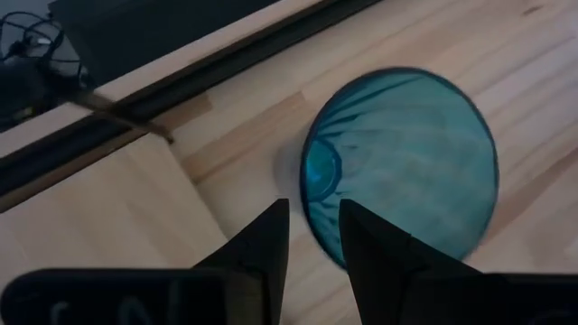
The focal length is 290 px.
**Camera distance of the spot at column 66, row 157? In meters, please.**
0.212

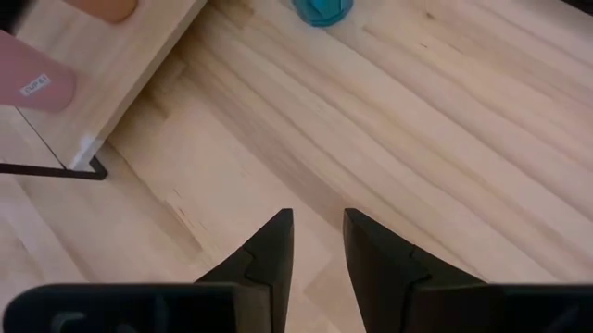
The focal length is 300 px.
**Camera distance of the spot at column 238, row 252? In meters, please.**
0.071

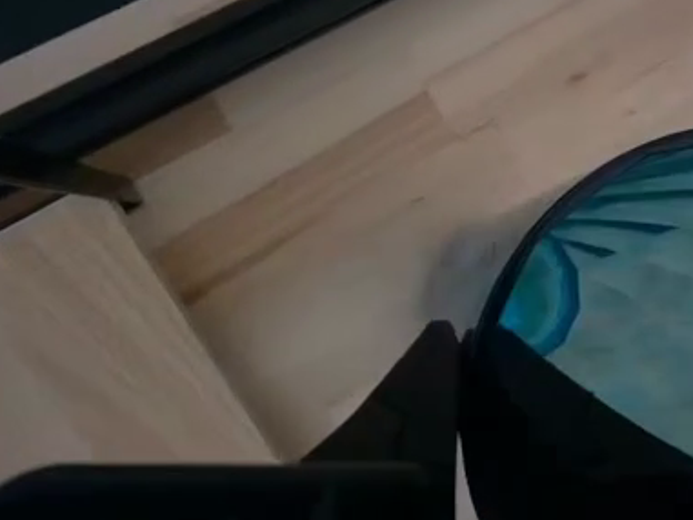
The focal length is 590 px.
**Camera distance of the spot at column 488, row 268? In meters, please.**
0.252

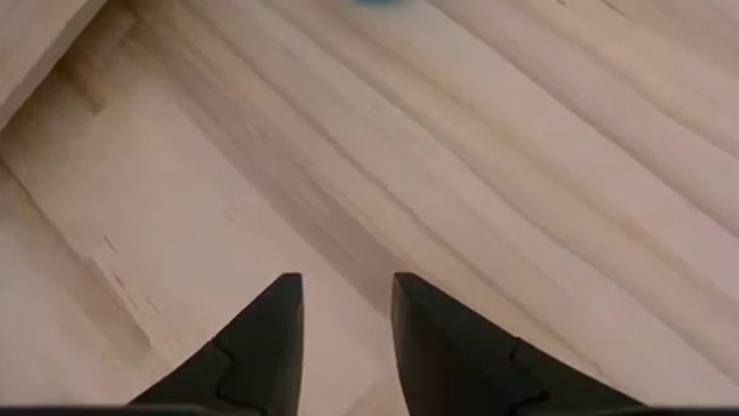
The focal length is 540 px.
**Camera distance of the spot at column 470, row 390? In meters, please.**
0.072

